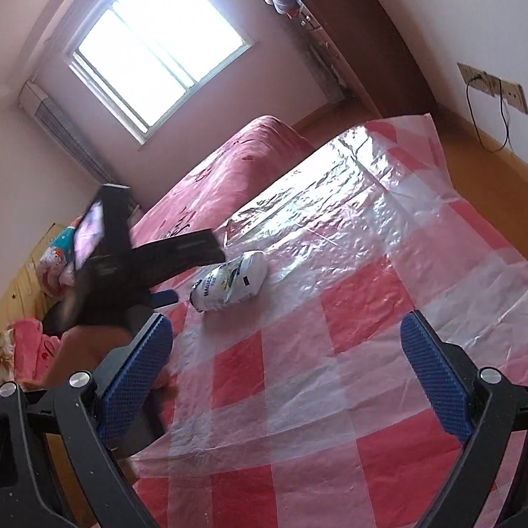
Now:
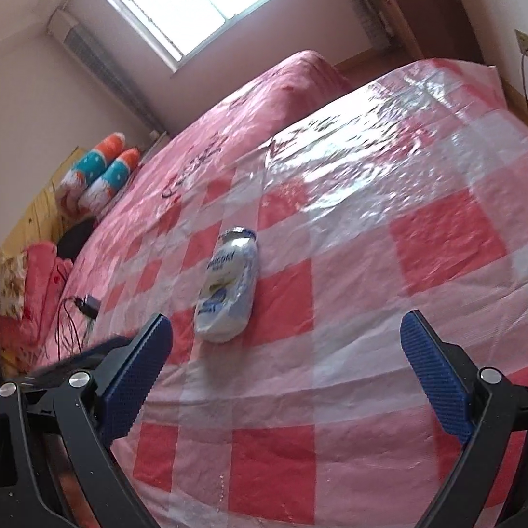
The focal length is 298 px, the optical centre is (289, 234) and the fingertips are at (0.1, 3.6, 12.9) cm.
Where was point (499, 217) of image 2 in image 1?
[411, 277]
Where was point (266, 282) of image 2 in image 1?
[227, 353]
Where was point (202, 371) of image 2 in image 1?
[184, 431]
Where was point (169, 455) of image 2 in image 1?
[162, 502]
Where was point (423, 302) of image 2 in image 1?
[346, 359]
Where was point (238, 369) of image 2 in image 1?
[211, 426]
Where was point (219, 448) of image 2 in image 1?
[201, 491]
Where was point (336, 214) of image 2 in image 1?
[280, 290]
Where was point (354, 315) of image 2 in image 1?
[294, 375]
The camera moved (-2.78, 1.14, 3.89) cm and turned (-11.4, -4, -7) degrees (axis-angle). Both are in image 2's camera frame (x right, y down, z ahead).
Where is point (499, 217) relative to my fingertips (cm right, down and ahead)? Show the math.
Match in image 1: (411, 277)
Lens distortion: too large to triangulate
Depth by eye ≈ 13.2 cm
Right of the camera ≈ 11.3 cm
Down from the camera ≈ -0.9 cm
From the fingertips = (right, down, depth) - fingertips = (11.3, -0.9, 13.2) - (0.1, 3.6, 12.9) = (11.2, -4.5, 0.3) cm
Between the fingers? no
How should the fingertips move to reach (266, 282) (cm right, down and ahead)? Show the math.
Match in image 1: (227, 353)
Lens distortion: too large to triangulate
Depth by eye ≈ 21.5 cm
Right of the camera = (x - centre x) · depth / focal length = (266 - 289) · 21.5 / 298 = -1.7 cm
Down from the camera = (y - centre y) · depth / focal length = (282 - 234) · 21.5 / 298 = 3.5 cm
From the fingertips = (right, down, depth) - fingertips = (-1.7, 3.5, 21.5) - (0.1, 3.6, 12.9) = (-1.8, -0.1, 8.6) cm
Between the fingers? no
